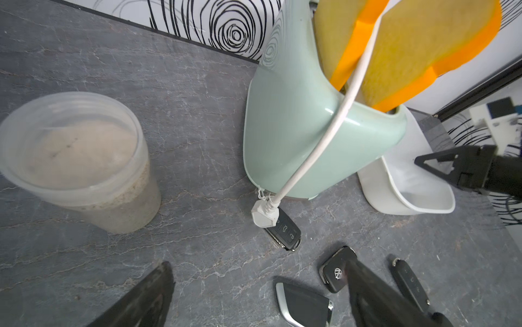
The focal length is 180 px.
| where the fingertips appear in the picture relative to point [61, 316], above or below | Above |
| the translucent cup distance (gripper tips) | 11.6 cm |
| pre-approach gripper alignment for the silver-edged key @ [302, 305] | 5.1 cm right; 14.6 cm down |
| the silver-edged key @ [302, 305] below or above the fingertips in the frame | Below |
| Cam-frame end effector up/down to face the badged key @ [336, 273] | Down |
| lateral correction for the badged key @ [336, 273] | Right |
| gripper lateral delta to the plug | 0.5 cm right |
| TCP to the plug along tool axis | 10.0 cm |
